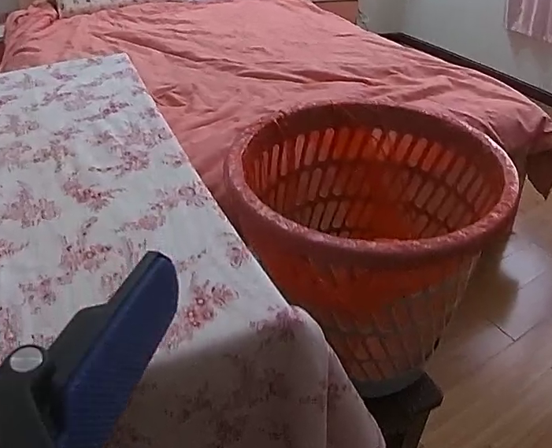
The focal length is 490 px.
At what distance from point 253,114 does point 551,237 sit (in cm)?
107.4

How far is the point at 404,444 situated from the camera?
601 mm

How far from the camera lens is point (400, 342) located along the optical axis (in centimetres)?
43.9

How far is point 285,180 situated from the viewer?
0.559 meters

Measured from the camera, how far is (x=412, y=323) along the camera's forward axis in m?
0.416

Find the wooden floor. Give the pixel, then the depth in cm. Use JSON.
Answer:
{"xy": [539, 399], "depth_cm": 95.9}

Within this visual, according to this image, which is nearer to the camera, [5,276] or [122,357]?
[122,357]

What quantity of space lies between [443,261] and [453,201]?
208 millimetres

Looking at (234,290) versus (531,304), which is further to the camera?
(531,304)

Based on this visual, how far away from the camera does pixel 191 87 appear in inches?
49.93

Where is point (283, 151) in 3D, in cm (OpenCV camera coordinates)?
(0.8, -8.1, 54.0)

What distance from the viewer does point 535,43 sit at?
232.0 centimetres

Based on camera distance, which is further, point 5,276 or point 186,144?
point 186,144

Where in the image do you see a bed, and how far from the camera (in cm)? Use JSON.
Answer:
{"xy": [255, 68], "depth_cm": 141.5}

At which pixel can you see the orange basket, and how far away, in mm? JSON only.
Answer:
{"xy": [373, 210], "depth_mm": 614}

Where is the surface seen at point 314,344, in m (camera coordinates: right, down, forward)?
(0.021, 0.073, 0.287)

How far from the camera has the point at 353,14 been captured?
2.641m

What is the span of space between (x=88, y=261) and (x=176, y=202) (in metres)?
0.091

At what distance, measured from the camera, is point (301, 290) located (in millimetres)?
403

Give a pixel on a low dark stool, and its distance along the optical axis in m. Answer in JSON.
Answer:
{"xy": [409, 407], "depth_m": 0.532}

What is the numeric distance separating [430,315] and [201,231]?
0.218m
